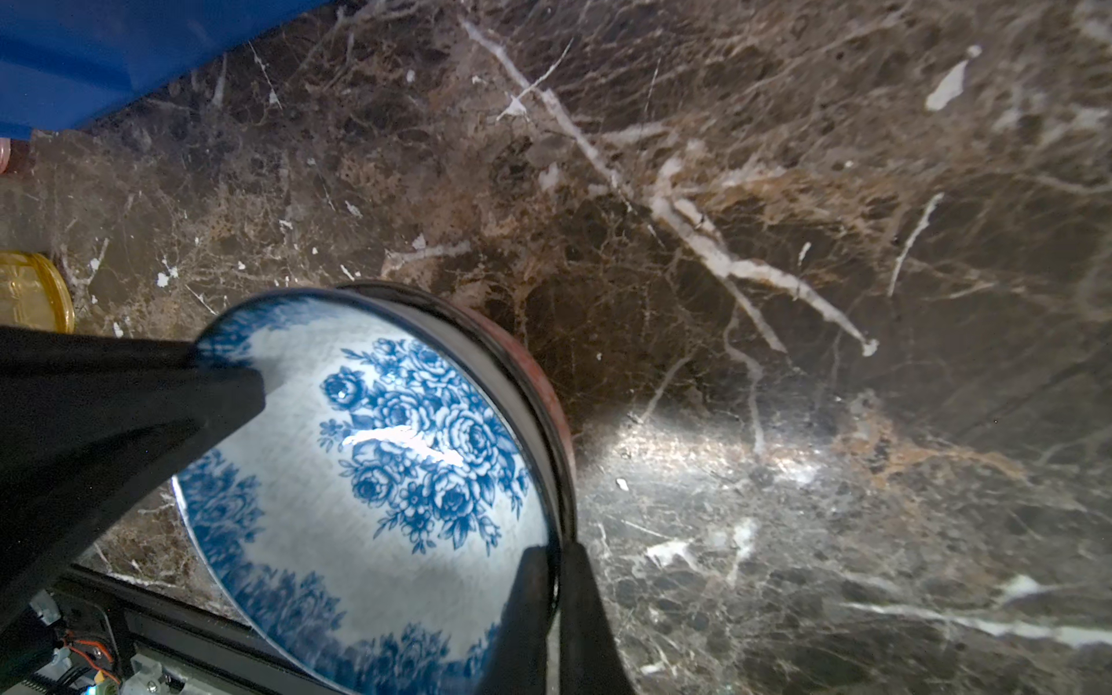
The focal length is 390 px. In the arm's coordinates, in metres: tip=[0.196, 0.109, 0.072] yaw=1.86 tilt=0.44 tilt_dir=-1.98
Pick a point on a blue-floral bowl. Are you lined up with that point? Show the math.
Blue-floral bowl: pixel (365, 512)
Spot straight below the gripper: (606, 449)
Error right in the picture ~ -0.081 m
Error up in the picture ~ -0.018 m
Picture right, in the arm's axes = (cos(yaw), sin(yaw)) = (cos(1.86), sin(1.86)) = (-0.285, 0.958)
Picture up, in the arm's axes = (-sin(yaw), cos(yaw)) = (-0.958, -0.285)
Move = error right * picture right + error up * picture up = -0.081 * (-0.285, 0.958) + (-0.018) * (-0.958, -0.285) = (0.040, -0.072) m
New position = tip + move = (0.196, 0.109) + (0.040, -0.072) = (0.236, 0.037) m
Length of the move = sqrt(0.040**2 + (-0.072)**2) = 0.082 m
Lined up (within 0.02 m)? 0.082 >= 0.02, so no
